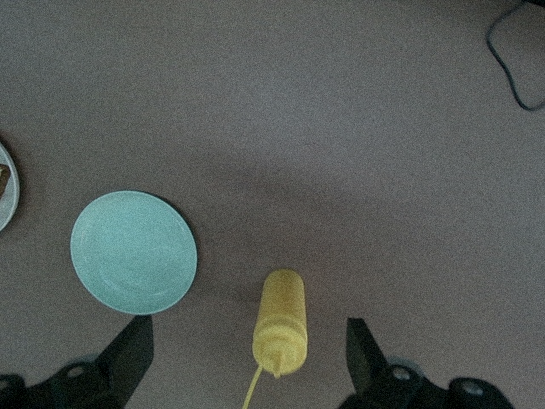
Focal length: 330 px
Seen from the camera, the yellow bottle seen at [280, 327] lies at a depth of 0.364 m.
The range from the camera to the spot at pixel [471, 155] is 0.474 m.
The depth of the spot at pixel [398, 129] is 0.472 m.
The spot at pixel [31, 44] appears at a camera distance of 0.476 m.
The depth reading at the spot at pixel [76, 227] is 0.500 m.
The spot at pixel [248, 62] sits 0.466 m from the camera.
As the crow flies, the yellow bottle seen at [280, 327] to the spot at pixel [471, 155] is 0.365 m.
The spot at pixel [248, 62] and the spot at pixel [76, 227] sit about 0.358 m from each other.
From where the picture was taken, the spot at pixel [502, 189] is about 0.481 m away.
